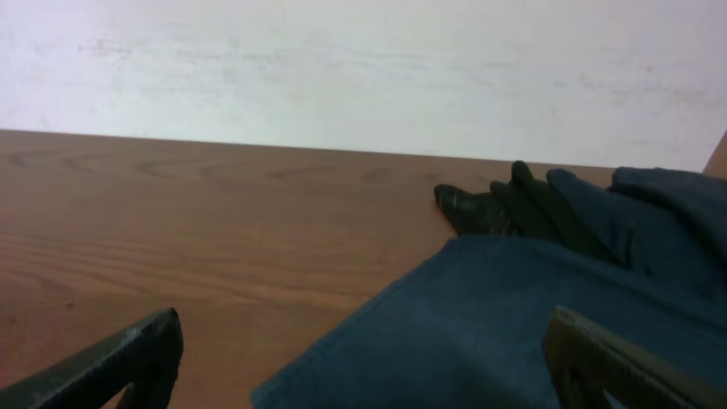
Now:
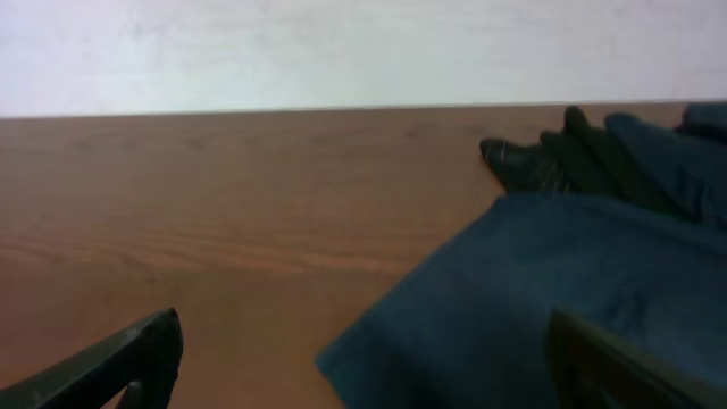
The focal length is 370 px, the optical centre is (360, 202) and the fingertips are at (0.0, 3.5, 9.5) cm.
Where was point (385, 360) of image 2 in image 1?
[326, 396]
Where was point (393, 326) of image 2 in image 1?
[338, 362]
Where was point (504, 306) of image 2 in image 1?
[452, 343]
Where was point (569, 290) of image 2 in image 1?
[513, 330]
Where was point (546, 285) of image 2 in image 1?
[492, 325]
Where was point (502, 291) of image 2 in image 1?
[450, 329]
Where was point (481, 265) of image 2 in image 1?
[431, 302]
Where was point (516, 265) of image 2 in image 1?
[465, 303]
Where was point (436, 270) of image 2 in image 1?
[386, 306]
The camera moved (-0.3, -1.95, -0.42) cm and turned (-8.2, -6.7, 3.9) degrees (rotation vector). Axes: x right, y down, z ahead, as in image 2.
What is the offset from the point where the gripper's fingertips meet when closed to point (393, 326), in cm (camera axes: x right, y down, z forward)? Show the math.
Match in image 1: (338, 362)
Lens distortion: small
Corrected for the turn = (338, 362) rotated by (8.2, 6.7, -3.9) degrees = (390, 302)
Shift in y = 302 − 326 = -24 px
Pixels from centre = 302 − 202 = 100 px
Depth = (focal length × move down − pixels from centre × move ahead) / shift = (370 × (-1.95) − 100 × (-0.42)) / (-24) = (-721.5 − (-42)) / (-24) = -679.5 / (-24) = 28.3 cm
Right of the camera = (x − centre x) × depth / focal length = (393 − 360) × 28.3 / 370 = 2.5 cm
Down from the camera = (y − centre y) × depth / focal length = (326 − 202) × 28.3 / 370 = 9.5 cm
From the fingertips = (right, down, depth) − fingertips = (2.5, 9.5, 28.3) − (0.0, 3.5, 9.5) = (2.5, 6.0, 18.8) cm
Would the fingertips close on that exact spot? no
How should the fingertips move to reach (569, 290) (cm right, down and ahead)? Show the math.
Match in image 1: (513, 330)
Lens distortion: small
Corrected for the turn = (513, 330) rotated by (8.2, 6.7, -3.9) degrees = (566, 266)
Shift in y = 266 − 290 = -24 px
Pixels from centre = 266 − 202 = 64 px
Depth = (focal length × move down − pixels from centre × move ahead) / shift = (370 × (-1.95) − 64 × (-0.42)) / (-24) = (-721.5 − (-26.88)) / (-24) = -694.62 / (-24) = 28.9 cm
Right of the camera ≈ 16.5 cm
Down from the camera ≈ 6.9 cm
From the fingertips = (right, down, depth) − fingertips = (16.5, 6.9, 28.9) − (0.0, 3.5, 9.5) = (16.5, 3.4, 19.4) cm
Would the fingertips close on that exact spot? no
